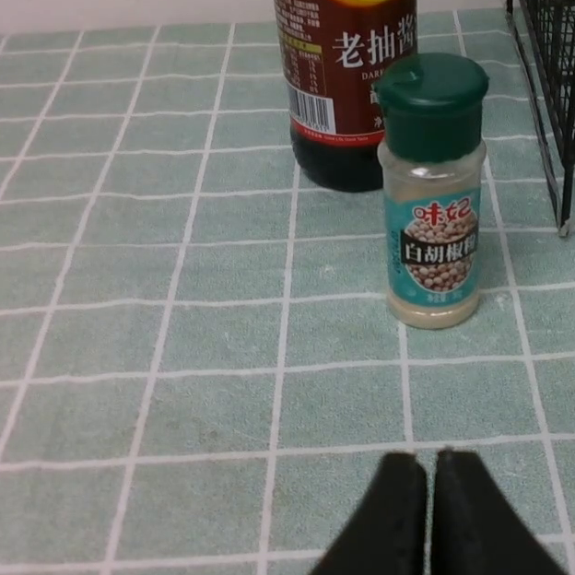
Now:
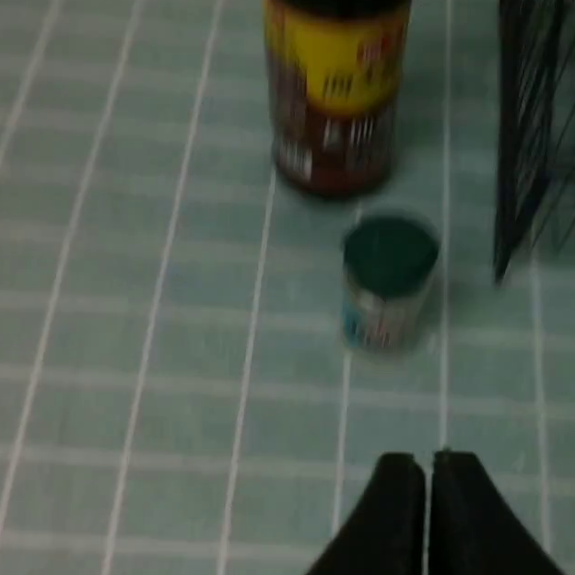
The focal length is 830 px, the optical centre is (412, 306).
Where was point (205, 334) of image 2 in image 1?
[230, 320]
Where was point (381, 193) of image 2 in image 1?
hidden
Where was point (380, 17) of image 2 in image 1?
out of view
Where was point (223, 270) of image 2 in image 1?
[247, 262]
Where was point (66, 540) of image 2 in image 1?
[56, 556]
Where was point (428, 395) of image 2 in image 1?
[508, 353]
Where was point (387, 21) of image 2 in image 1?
out of view
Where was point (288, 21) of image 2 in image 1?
out of view
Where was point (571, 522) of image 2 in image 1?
out of view
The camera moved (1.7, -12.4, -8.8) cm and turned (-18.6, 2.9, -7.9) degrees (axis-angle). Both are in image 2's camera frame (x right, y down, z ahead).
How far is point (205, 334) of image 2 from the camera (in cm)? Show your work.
Same point in image 1: (230, 320)
Lens distortion: small
Corrected for the turn = (230, 320) rotated by (18.6, -2.9, 7.9) degrees = (193, 11)
Disparity in y = 11 - 334 = -323 px
Pixels from centre = 11 - 306 = -295 px
Depth = (focal length · move down - pixels from centre · move ahead) / disparity = (830 · (-12.4) - (-295) · (-8.8)) / (-323) = (-10292 - 2596) / (-323) = -12888 / (-323) = 39.9 cm
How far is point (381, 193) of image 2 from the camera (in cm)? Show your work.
Same point in image 1: hidden, so can't triangulate
Depth ≈ 44.7 cm
